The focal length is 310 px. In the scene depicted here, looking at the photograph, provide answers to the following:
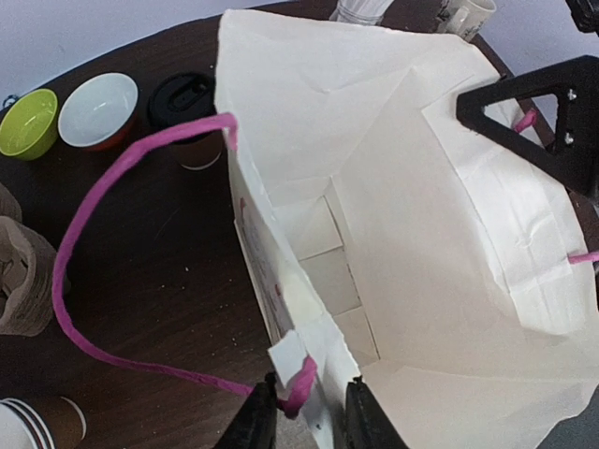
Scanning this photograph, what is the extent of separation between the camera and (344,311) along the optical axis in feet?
1.10

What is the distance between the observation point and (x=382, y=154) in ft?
0.73

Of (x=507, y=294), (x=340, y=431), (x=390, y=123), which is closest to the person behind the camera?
(x=340, y=431)

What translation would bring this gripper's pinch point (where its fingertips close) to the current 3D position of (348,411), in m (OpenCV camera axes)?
(0.010, -0.005, -0.019)

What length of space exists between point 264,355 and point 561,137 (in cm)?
32.4

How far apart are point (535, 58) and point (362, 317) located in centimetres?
69.2

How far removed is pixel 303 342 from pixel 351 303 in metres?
0.26

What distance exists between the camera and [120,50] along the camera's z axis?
1.334 feet

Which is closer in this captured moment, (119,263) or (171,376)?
(171,376)

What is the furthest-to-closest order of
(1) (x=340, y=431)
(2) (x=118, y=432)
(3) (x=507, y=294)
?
(2) (x=118, y=432), (3) (x=507, y=294), (1) (x=340, y=431)

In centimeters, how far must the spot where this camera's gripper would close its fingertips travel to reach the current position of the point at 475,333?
13.5

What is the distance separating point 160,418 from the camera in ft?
0.93

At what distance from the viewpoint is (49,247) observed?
260mm

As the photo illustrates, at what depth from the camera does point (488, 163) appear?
151 millimetres

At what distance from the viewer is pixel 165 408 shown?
11.35 inches

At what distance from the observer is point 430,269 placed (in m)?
0.20

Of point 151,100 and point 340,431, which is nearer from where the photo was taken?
point 340,431

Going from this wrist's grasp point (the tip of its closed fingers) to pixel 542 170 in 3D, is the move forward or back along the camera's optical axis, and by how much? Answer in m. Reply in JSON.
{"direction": "forward", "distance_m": 0.030}

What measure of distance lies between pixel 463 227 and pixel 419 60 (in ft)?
0.33

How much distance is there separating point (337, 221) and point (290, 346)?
0.878ft

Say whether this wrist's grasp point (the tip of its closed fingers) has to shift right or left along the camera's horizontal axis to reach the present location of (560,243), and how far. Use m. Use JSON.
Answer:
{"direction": "right", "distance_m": 0.133}

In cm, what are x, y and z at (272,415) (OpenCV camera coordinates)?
(-0.9, 4.7, 7.2)

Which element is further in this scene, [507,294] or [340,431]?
[507,294]

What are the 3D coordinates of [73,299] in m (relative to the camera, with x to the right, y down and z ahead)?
(-0.283, 0.080, 0.301)

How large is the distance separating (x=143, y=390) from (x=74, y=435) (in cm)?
10.4

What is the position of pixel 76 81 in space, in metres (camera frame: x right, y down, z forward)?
(-0.383, -0.250, 0.380)

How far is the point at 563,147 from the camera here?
4.39 inches
